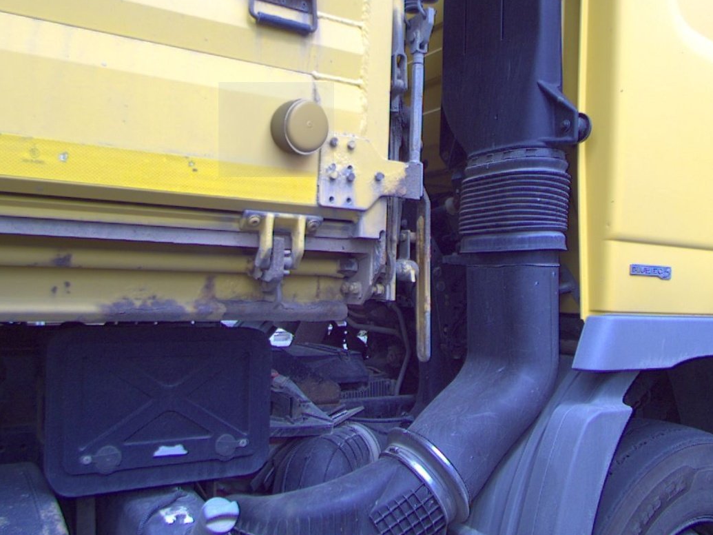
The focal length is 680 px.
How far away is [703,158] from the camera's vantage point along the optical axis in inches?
67.1

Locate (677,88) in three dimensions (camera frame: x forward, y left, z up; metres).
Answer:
(1.58, -0.74, 0.40)

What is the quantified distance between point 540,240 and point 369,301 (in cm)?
111

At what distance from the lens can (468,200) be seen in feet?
5.48

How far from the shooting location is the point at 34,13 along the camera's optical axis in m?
1.26

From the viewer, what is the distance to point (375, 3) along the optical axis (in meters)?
1.24

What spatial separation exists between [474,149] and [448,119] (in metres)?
0.32

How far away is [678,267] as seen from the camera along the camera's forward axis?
161 centimetres

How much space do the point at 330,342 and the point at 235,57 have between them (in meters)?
2.24

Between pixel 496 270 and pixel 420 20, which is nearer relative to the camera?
pixel 420 20

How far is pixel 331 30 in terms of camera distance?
1.22 meters

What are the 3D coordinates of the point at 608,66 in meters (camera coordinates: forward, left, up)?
(1.67, -0.62, 0.47)

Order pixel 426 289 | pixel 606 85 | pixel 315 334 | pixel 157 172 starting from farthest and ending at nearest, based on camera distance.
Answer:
pixel 315 334 → pixel 426 289 → pixel 606 85 → pixel 157 172

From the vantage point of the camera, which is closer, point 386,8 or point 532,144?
point 386,8

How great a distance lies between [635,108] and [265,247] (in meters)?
0.85

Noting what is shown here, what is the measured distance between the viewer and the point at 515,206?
161cm

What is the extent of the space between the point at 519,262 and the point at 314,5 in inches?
29.0

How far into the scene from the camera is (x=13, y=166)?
1234mm

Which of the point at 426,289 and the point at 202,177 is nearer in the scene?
the point at 202,177

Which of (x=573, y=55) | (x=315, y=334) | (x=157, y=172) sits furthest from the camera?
(x=315, y=334)

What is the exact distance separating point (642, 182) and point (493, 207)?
13.0 inches

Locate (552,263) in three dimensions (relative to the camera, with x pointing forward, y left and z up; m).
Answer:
(1.78, -0.51, 0.01)

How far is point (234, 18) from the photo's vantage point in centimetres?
112
